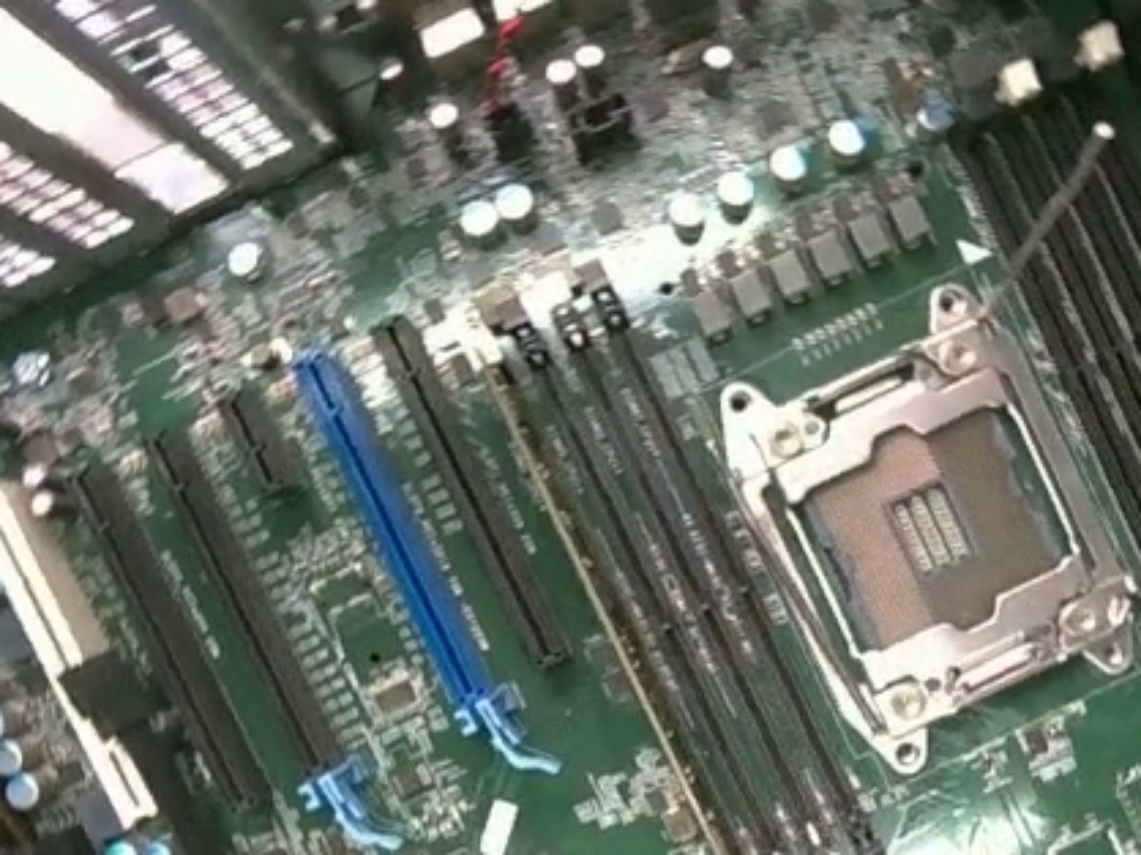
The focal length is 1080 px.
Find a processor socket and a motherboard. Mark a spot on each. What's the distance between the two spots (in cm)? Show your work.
Processor socket: at (921, 509), depth: about 26.0 cm
Motherboard: at (732, 460), depth: about 26.0 cm
Offset in the image plane: about 4.7 cm
Depth offset = 26.0 - 26.0 = 0.0 cm
Total distance = sqrt(offset in the image plane^2 + depth offset^2) = sqrt(4.7^2 + 0.0^2) = 4.7 cm
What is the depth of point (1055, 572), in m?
0.257
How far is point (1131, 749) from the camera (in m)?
0.265
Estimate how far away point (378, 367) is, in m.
0.260
